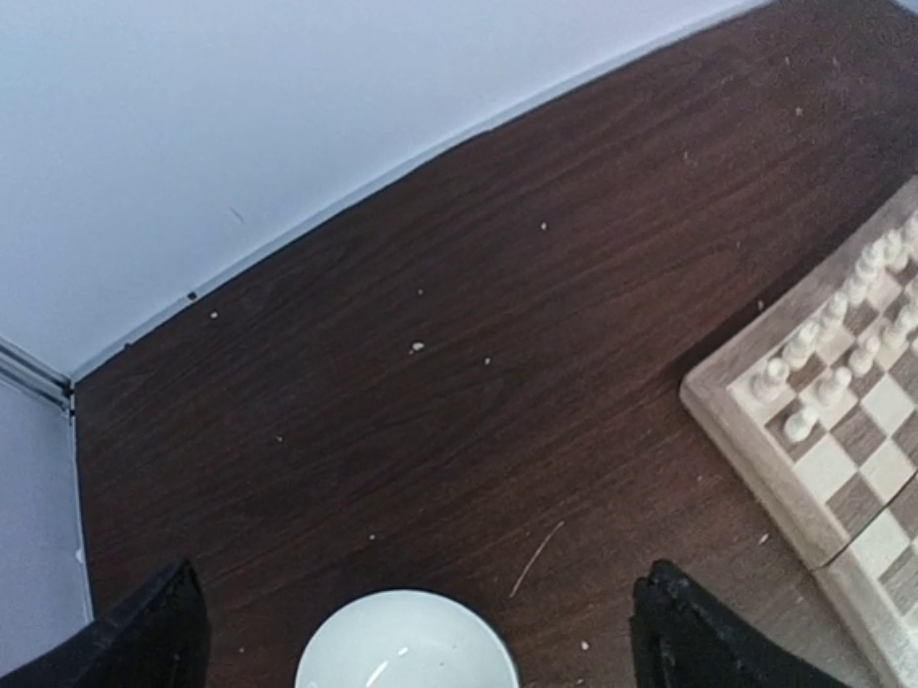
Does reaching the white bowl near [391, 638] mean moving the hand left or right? Left
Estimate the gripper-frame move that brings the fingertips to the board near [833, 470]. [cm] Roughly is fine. Right 23 centimeters / down 9 centimeters / forward 12 centimeters
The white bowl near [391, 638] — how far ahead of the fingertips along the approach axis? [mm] 106 millimeters
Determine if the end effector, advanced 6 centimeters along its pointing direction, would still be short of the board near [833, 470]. Yep
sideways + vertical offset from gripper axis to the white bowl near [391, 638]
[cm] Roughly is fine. Left 2 centimeters / down 19 centimeters
